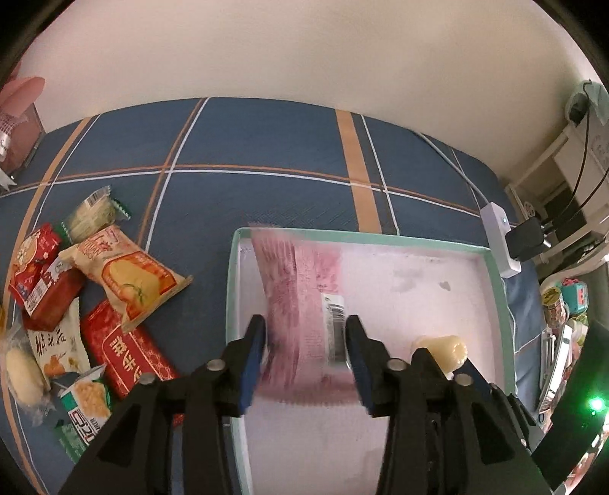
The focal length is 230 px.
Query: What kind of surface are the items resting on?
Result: A cloth-covered table
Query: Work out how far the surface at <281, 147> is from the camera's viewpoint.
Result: 0.237 metres
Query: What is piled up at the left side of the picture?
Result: It is a pile of small packaged snacks in colourful wrappers.
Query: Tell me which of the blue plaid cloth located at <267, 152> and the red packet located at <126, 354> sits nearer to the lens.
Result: the red packet
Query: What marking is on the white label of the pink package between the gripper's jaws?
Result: The label has a barcode of dark vertical and horizontal-edged lines printed on it.
